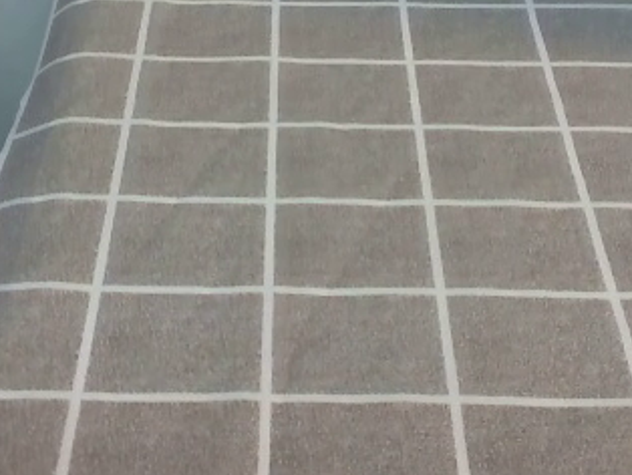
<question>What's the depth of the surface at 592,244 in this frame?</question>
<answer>405 millimeters.</answer>
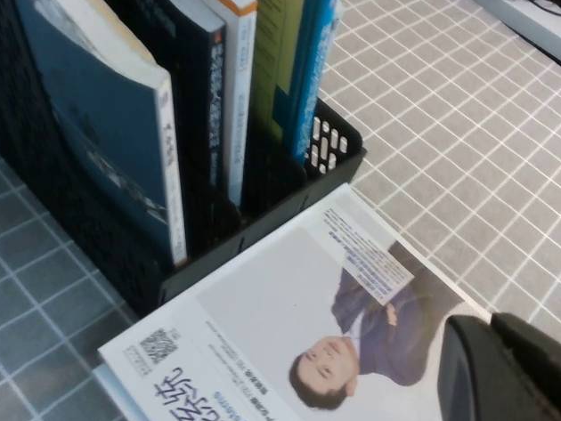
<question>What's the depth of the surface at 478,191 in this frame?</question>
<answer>661 millimeters.</answer>
